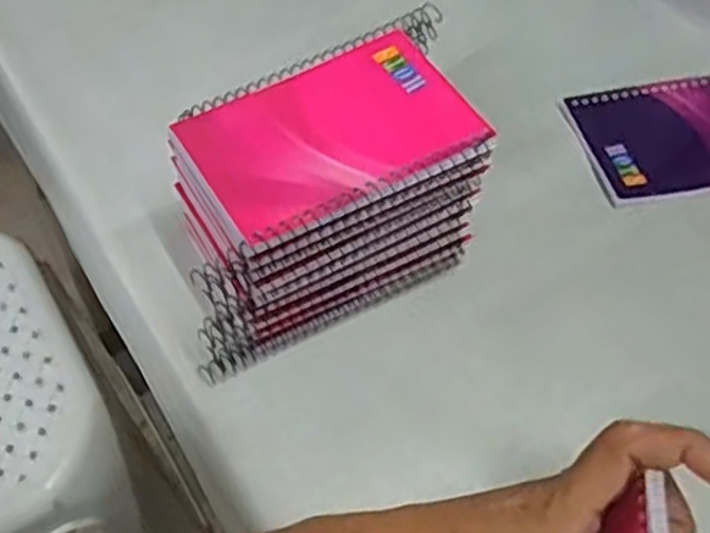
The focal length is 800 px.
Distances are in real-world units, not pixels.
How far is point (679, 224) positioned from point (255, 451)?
27.2 cm

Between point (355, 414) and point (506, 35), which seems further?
point (506, 35)

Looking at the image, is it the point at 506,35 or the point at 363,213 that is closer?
the point at 363,213

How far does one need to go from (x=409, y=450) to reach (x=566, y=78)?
28.6 centimetres

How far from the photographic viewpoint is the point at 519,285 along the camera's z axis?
45.9 centimetres

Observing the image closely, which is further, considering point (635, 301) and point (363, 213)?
point (635, 301)

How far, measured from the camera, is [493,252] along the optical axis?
1.539ft

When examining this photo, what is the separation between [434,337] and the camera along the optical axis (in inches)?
17.04

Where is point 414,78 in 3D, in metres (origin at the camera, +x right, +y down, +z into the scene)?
(0.028, -0.093, 0.403)

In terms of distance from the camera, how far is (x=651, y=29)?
1.986 feet

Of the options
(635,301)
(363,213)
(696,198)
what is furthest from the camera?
(696,198)

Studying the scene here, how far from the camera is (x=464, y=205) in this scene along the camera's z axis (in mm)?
427

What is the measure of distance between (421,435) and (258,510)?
0.087m

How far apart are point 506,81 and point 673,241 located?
14.6cm

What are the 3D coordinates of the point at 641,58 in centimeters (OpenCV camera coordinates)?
(19.0, -14.2, 58.4)

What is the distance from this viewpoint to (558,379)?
0.431m

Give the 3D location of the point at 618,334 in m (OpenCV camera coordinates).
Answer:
(0.132, 0.034, 0.448)

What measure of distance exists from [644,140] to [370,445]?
263mm

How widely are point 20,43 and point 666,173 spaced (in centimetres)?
42.1

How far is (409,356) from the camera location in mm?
426

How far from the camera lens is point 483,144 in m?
0.385

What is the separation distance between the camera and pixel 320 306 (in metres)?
0.420

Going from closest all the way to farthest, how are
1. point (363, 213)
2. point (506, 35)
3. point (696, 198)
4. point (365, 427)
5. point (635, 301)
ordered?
1. point (363, 213)
2. point (365, 427)
3. point (635, 301)
4. point (696, 198)
5. point (506, 35)
